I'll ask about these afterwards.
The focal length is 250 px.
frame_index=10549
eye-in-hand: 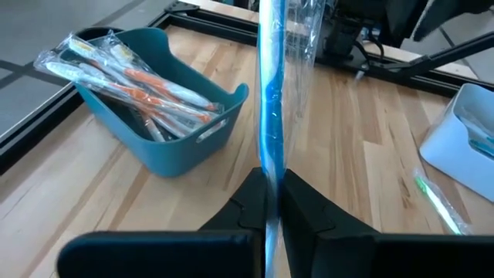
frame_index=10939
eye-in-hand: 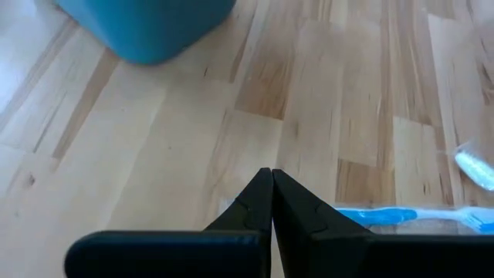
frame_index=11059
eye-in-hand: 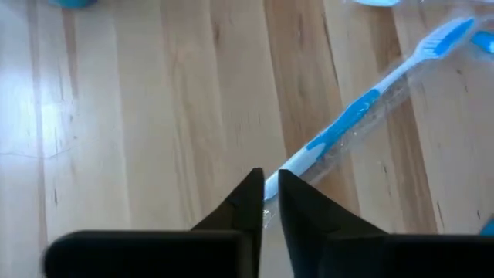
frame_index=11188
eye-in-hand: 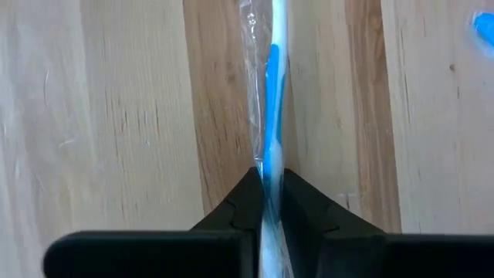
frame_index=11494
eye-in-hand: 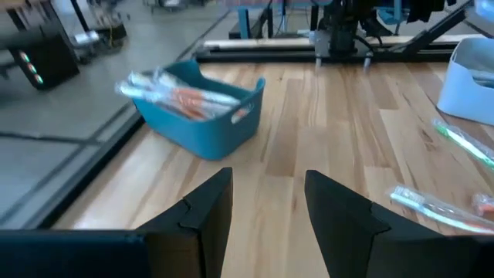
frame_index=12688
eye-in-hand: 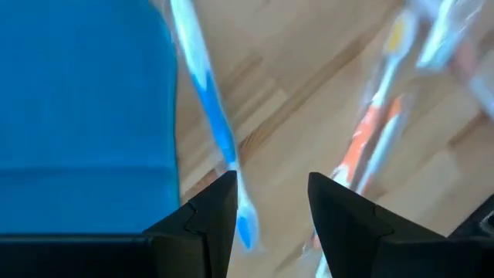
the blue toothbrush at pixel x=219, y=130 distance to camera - 6.5 inches
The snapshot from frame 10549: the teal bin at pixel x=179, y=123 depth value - 11.8 inches
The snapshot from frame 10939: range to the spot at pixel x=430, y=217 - 6.7 inches
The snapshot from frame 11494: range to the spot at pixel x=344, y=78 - 20.7 inches
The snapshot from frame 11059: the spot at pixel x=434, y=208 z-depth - 6.1 inches
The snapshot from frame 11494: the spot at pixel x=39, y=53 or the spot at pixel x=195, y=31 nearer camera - the spot at pixel x=39, y=53
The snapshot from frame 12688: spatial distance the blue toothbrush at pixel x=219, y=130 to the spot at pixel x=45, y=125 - 3.9 inches
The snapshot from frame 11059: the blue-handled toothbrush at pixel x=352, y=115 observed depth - 6.7 inches
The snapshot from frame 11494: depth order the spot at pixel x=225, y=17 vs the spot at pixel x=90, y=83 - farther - the spot at pixel x=225, y=17
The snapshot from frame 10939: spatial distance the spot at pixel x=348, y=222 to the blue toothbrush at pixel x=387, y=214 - 4.9 inches
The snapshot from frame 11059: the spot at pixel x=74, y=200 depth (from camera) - 8.6 inches
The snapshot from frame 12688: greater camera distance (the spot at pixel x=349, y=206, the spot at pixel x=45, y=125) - the spot at pixel x=45, y=125
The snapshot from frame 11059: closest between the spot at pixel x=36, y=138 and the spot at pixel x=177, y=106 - the spot at pixel x=177, y=106
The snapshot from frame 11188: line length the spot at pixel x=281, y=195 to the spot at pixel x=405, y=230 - 2.0 inches
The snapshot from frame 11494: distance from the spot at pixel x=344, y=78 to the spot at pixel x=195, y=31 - 162.0 inches
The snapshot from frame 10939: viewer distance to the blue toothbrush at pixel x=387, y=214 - 6.4 inches
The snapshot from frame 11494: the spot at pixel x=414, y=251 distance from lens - 1.8 inches
